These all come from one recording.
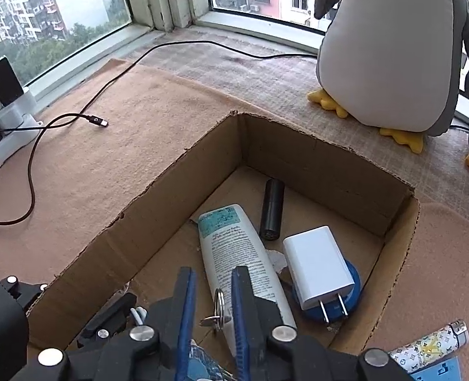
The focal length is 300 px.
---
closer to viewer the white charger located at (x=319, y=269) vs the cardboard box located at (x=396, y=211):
the white charger
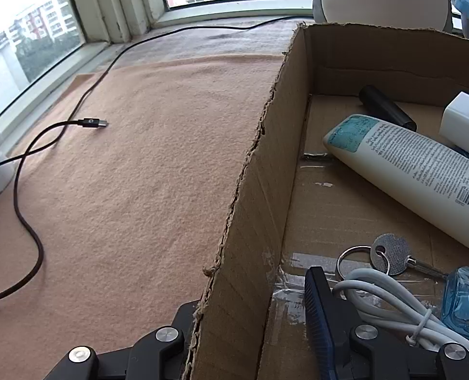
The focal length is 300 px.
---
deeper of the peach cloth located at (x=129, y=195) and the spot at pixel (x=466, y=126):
the peach cloth located at (x=129, y=195)
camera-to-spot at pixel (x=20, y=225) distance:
197 mm
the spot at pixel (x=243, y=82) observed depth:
266 mm
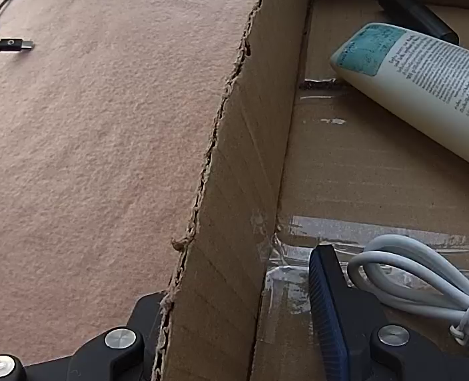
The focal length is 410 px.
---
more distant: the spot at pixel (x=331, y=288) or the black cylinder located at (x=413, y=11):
the black cylinder located at (x=413, y=11)
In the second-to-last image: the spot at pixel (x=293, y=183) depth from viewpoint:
165 mm
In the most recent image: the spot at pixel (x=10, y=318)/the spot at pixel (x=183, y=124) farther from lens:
the spot at pixel (x=183, y=124)
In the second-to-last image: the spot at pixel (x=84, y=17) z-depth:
409 mm
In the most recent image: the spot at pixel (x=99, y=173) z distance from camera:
174 mm
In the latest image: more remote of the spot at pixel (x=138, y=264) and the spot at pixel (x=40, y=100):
the spot at pixel (x=40, y=100)
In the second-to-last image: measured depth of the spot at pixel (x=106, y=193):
199 mm
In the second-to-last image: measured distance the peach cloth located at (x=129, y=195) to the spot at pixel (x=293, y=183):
108 mm
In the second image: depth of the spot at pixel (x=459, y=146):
134 mm
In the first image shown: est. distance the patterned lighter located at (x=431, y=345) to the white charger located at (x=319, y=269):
118 mm
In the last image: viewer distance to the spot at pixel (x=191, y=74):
200 mm
